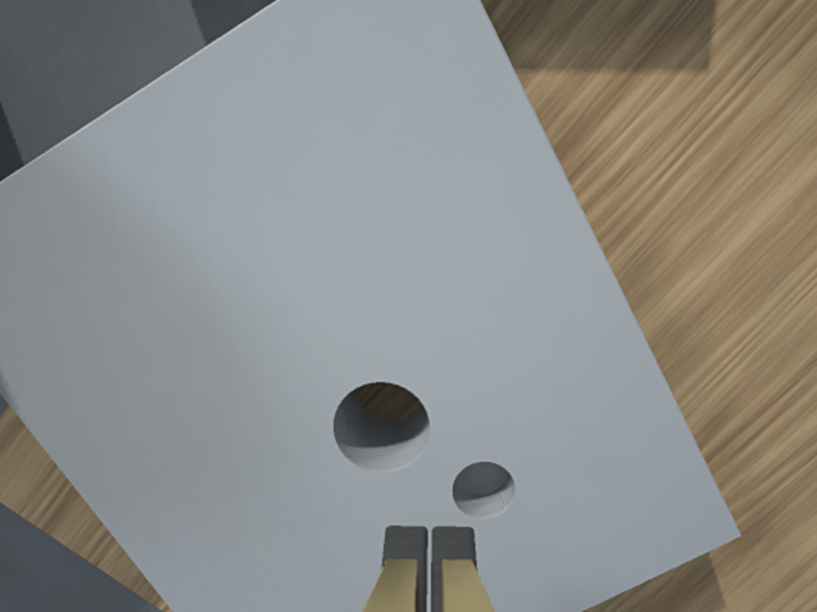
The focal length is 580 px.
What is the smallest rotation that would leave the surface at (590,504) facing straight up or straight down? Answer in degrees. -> approx. 0°
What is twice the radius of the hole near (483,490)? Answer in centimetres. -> approx. 1.6 cm
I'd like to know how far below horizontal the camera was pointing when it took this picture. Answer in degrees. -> approx. 80°
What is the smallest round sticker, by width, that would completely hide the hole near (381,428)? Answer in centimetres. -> approx. 2.4 cm
